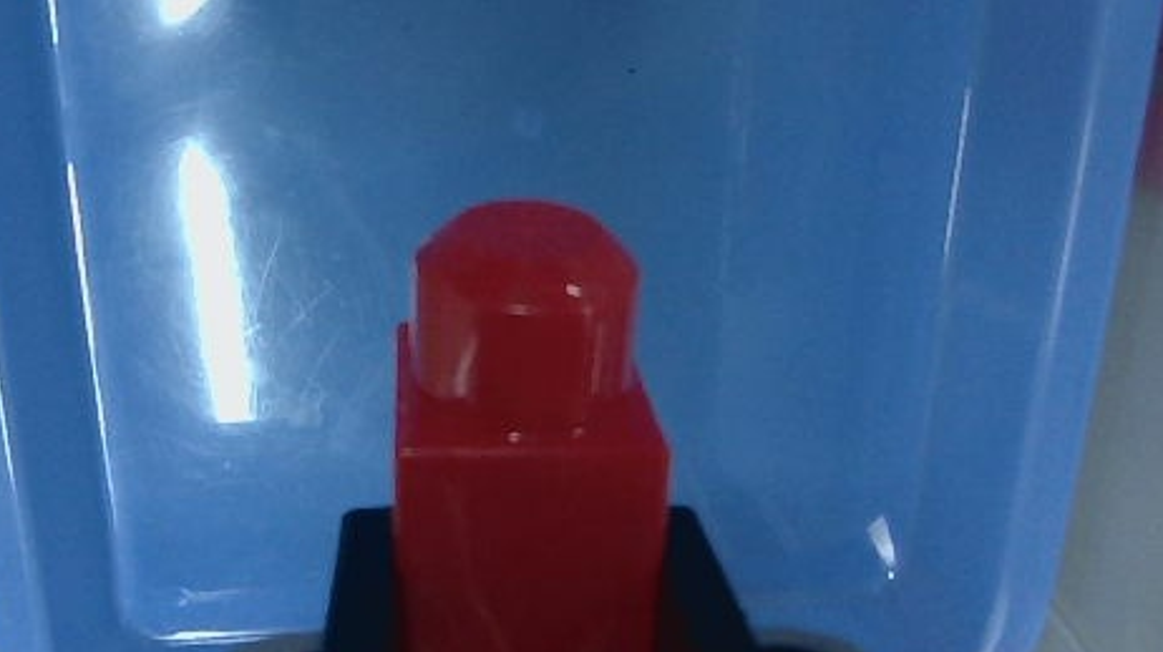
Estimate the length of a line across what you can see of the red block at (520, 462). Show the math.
Actual span ≈ 3.0 cm
Edges: (399, 461), (668, 465)
Span in the image = √((668 − 399)² + (465 − 461)²) = 269 px
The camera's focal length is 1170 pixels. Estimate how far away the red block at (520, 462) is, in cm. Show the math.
Depth = focal length × actual span ÷ span in the image = 1170 × 3.0 ÷ 269 = 13.0 cm
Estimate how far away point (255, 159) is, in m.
0.265
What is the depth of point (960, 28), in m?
0.265
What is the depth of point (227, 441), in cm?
28.8
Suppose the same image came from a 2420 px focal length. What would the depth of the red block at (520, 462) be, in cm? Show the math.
Depth = focal length × actual span ÷ span in the image = 2420 × 3.0 ÷ 269 = 27.0 cm
